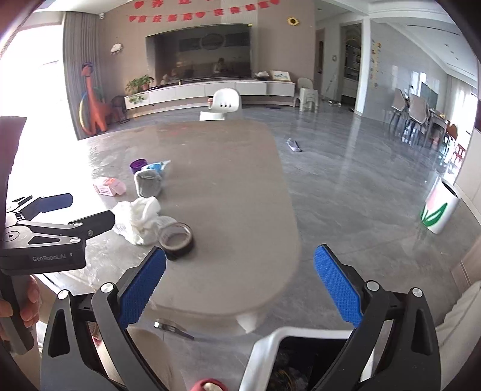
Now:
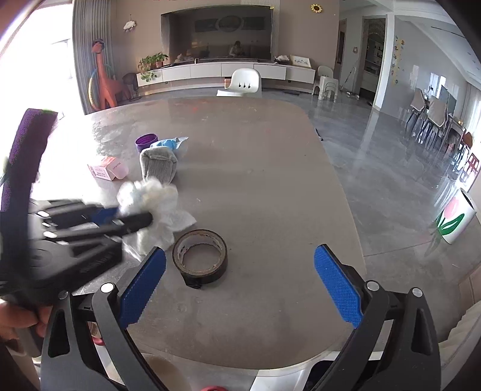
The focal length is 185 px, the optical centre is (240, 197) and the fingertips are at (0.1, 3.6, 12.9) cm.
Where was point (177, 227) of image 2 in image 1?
[163, 226]
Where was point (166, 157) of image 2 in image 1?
[153, 177]
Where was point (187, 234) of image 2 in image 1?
[167, 227]
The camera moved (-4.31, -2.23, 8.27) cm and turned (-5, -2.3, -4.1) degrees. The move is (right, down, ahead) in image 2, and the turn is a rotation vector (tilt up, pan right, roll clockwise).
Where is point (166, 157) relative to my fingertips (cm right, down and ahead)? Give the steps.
Same point in image 1: (153, 177)
Lens distortion: small
With the camera's turn undone = (153, 177) rotated by (5, 2.3, 4.1) degrees = (163, 155)
Disparity in x = 163 - 166 = -3 px, too small to triangulate
Depth: about 22.7 cm
Right of the camera: about -9.9 cm
Down from the camera: about -5.3 cm
Offset = (right, down, depth) - fingertips = (-9.9, -5.3, 22.7) - (0.1, 3.6, 12.9) = (-10.0, -8.9, 9.8) cm
Would the fingertips close on that exact spot? no
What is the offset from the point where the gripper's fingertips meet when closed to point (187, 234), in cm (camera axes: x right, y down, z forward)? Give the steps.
Same point in image 1: (167, 227)
Lens distortion: small
With the camera's turn undone = (167, 227) rotated by (5, 2.3, 4.1) degrees = (175, 205)
Disparity in y = 205 - 234 = -29 px
Pixels from centre = 205 - 197 = 8 px
Depth = (focal length * move down - pixels from centre * move ahead) / disparity = (185 * (-2.23) - 8 * 8.27) / (-29) = (-412.55 - 66.16) / (-29) = -478.71 / (-29) = 16.5 cm
Right of the camera: about -5.0 cm
Down from the camera: about 3.4 cm
Offset = (right, down, depth) - fingertips = (-5.0, 3.4, 16.5) - (0.1, 3.6, 12.9) = (-5.1, -0.2, 3.6) cm
Would the fingertips close on that exact spot? no
